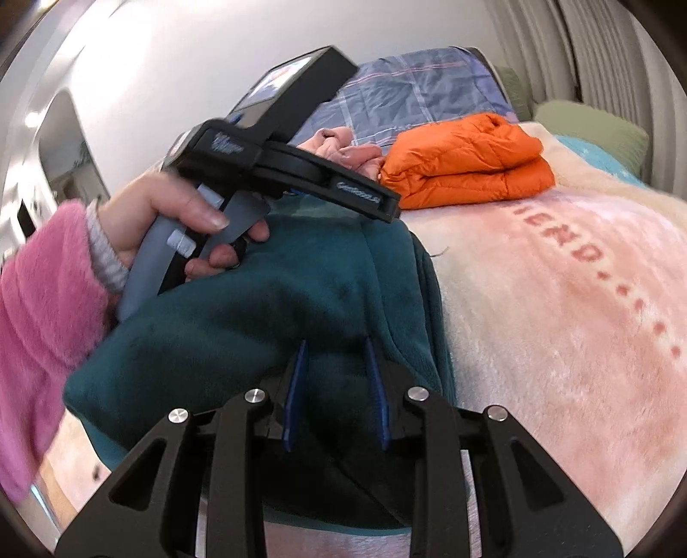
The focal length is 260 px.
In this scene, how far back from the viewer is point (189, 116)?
3.640 ft

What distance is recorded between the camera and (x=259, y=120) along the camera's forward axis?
0.119 metres

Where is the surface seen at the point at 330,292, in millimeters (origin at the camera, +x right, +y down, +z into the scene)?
(-5, 9, 137)

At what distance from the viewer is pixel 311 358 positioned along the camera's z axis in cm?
11.9

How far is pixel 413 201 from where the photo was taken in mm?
322

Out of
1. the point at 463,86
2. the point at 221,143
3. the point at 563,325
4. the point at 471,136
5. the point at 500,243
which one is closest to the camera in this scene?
the point at 221,143

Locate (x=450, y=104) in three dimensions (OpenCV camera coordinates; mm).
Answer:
(446, -686, 827)

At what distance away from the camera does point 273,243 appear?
0.554 ft

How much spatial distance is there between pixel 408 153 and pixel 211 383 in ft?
1.048

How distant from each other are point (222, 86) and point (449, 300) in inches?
58.73

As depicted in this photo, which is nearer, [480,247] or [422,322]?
[422,322]

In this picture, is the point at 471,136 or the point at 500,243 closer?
the point at 500,243

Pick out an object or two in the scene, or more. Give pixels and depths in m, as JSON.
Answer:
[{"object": "fleece", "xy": [257, 300], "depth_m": 0.123}]

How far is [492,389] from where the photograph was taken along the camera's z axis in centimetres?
13.4

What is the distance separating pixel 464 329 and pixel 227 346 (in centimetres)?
15.9

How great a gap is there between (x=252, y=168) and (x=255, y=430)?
0.120 meters

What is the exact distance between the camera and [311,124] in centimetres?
97.3

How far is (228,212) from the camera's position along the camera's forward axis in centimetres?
14.9
